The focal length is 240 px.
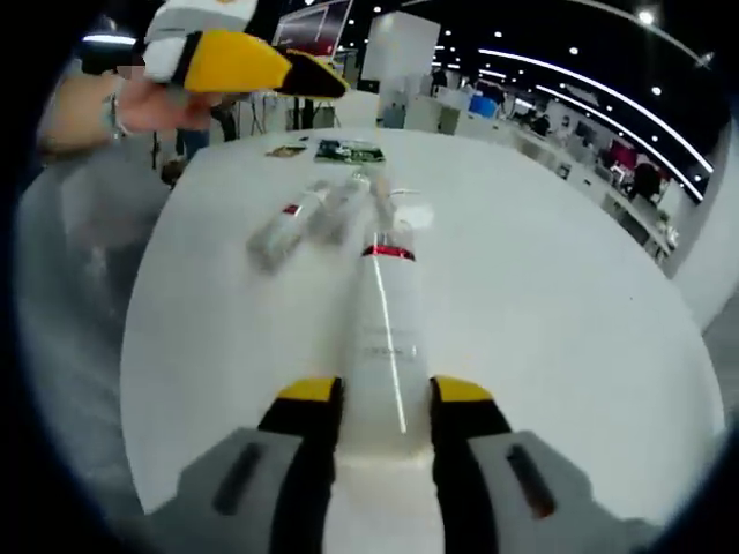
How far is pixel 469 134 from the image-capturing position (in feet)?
8.107

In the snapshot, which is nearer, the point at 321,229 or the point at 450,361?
the point at 450,361

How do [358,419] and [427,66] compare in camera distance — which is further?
[427,66]

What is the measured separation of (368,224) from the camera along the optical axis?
0.243 metres

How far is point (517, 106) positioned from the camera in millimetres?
3861

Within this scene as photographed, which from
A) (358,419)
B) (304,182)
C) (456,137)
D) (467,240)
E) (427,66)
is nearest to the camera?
(358,419)

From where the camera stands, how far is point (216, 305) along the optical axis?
0.147 m

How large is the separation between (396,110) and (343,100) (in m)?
2.648

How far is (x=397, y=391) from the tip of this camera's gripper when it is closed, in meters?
0.033

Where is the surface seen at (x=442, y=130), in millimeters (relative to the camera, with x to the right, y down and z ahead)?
(992, -2292, 3405)

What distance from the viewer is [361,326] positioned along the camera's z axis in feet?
0.371

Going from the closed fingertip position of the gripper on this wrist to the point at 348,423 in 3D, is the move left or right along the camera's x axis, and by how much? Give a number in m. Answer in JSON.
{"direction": "left", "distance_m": 0.026}

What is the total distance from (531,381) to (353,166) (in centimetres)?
36.0

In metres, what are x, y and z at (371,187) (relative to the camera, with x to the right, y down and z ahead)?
(-0.014, -0.109, 0.303)

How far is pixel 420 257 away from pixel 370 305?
11.0 cm

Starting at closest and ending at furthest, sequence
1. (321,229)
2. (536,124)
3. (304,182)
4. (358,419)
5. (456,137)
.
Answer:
(358,419), (321,229), (304,182), (456,137), (536,124)

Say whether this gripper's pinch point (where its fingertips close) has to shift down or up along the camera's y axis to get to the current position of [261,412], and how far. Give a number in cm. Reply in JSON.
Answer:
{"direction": "down", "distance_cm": 2.4}

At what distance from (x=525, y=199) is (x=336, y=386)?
0.462m

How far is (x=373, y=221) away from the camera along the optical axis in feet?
0.817

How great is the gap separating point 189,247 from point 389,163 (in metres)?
0.330

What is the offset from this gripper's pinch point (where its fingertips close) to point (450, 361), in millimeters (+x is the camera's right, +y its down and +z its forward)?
(34, 5, 20)

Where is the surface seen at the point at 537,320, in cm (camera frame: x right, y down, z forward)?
(14.0, 4.4, 18.2)

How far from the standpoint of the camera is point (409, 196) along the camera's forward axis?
238mm

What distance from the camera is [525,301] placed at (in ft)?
0.647

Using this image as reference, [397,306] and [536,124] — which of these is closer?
[397,306]

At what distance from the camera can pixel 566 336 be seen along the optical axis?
173 mm

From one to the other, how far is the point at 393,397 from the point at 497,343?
107 millimetres
